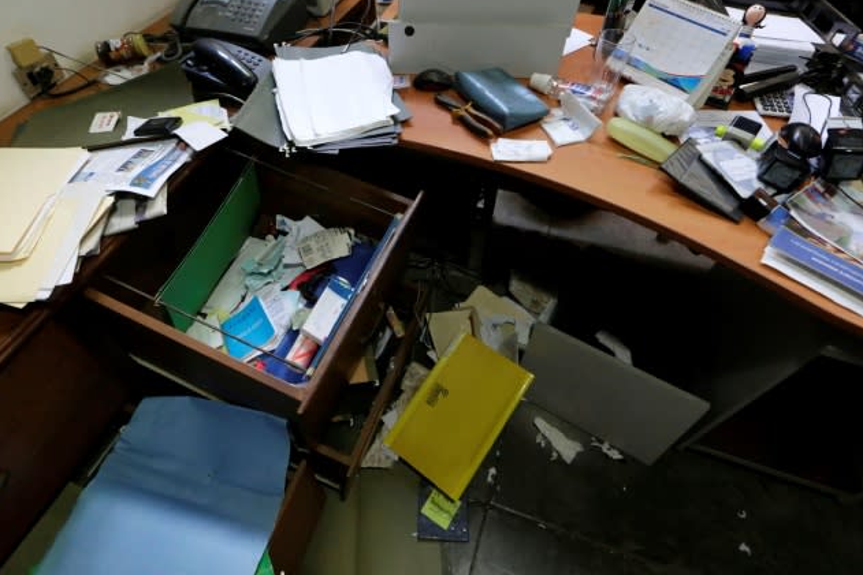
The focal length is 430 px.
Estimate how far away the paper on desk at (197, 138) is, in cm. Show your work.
Edges: (174, 133), (227, 133)
Real span parallel to the image plane ≈ 11.3 cm
Span in the image = 227 - 174 = 53 px
Distance = focal length · real span / span in the image = 430 · 11.3 / 53 = 91.7 cm
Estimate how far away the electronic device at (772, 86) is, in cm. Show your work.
Edges: (734, 95), (801, 76)
Real span parallel to the image plane ≈ 17.7 cm
Span in the image = √((801 - 734)² + (95 - 76)²) = 70 px
Distance = focal length · real span / span in the image = 430 · 17.7 / 70 = 108.7 cm
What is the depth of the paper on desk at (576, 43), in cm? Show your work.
Edges: (575, 27), (563, 55)
Real span parallel to the image plane ≈ 9.6 cm
Span in the image = √((575 - 563)² + (55 - 27)²) = 30 px
Distance = focal length · real span / span in the image = 430 · 9.6 / 30 = 137.6 cm
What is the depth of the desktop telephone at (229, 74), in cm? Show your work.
Edges: (183, 55), (257, 84)
Real span parallel to the image plane ≈ 19.1 cm
Span in the image = √((257 - 183)² + (84 - 55)²) = 79 px
Distance = focal length · real span / span in the image = 430 · 19.1 / 79 = 104.0 cm
